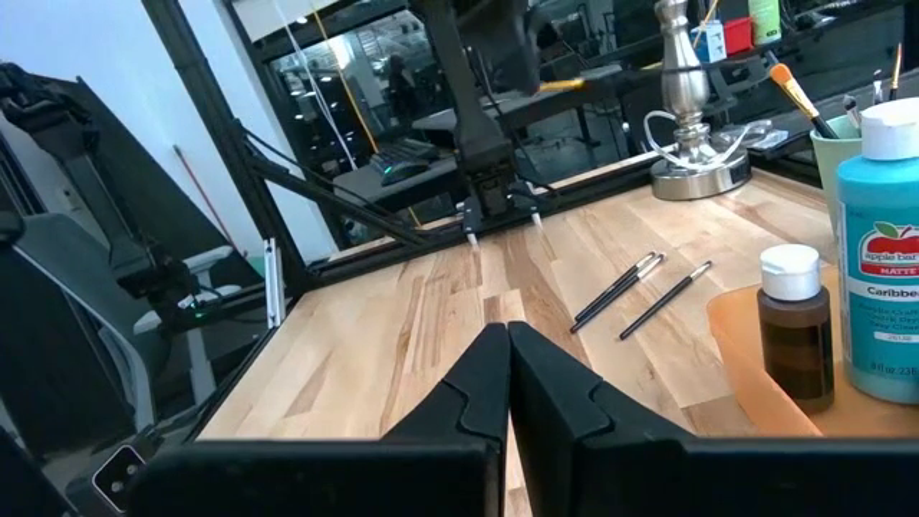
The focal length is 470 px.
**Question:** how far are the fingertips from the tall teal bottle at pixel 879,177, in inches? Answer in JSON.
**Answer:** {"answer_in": 8.7}

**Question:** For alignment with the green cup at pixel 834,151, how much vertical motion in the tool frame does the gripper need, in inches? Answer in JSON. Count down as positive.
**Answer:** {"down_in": -0.3}

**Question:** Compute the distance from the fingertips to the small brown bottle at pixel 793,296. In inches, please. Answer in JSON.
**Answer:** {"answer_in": 8.4}

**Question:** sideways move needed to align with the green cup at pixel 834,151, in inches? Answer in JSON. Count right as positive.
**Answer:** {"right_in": 10.8}

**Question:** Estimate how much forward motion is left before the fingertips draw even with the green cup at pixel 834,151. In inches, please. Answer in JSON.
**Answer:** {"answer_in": 10.7}

